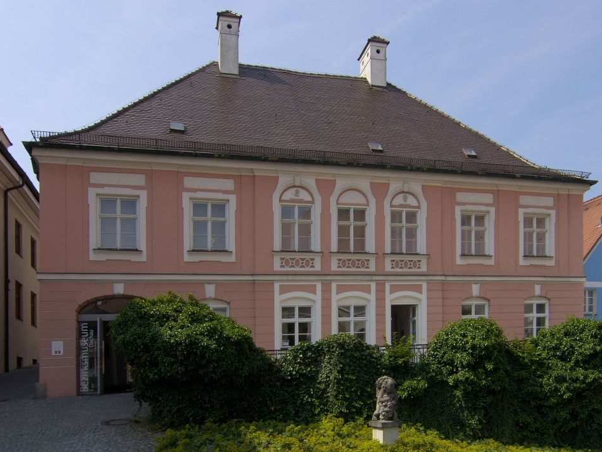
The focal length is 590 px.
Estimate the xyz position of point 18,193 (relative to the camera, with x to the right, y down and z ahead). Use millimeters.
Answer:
(-11747, -1354, 24286)

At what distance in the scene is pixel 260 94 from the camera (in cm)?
2070

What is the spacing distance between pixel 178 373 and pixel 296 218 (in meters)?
7.68

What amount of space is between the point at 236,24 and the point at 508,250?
40.8ft

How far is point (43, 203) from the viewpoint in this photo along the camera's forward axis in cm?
1578

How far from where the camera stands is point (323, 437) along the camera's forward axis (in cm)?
1095

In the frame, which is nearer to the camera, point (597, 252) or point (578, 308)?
point (578, 308)

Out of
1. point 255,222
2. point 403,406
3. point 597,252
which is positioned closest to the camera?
point 403,406

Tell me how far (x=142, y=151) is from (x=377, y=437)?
9.93 m

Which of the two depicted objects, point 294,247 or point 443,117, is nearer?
point 294,247

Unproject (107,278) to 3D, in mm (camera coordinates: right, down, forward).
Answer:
(-5318, 1451, 16059)

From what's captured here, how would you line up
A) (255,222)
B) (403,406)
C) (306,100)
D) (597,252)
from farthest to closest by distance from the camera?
1. (597,252)
2. (306,100)
3. (255,222)
4. (403,406)

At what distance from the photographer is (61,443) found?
10.5 metres

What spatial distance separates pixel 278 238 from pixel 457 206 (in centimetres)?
614

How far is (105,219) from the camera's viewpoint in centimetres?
1645

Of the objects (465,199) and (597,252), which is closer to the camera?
(465,199)

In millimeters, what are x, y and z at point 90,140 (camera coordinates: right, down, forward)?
(-5835, -2363, 16175)

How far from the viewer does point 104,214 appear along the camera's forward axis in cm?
1641

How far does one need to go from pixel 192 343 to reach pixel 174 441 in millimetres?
1803

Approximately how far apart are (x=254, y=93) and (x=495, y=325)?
11.5m

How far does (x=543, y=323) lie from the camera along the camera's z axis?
2002 cm

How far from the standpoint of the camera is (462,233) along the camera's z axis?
19493mm

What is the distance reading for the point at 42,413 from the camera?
13.1 meters
